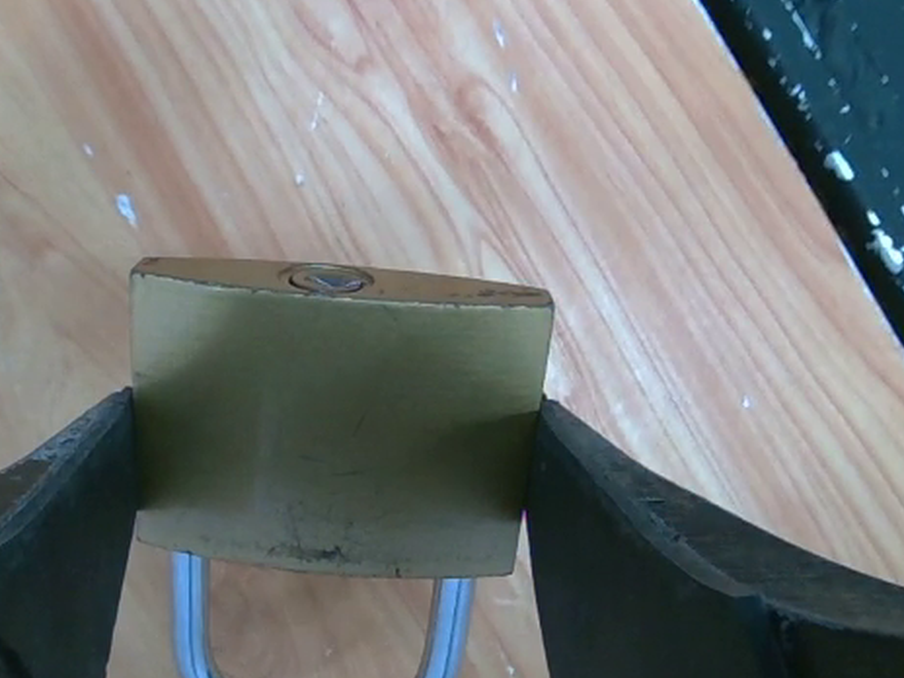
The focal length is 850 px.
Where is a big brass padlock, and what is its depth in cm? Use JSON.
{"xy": [338, 382], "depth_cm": 12.9}
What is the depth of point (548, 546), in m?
0.13
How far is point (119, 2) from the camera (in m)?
0.19
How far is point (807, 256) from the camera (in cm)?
19.5
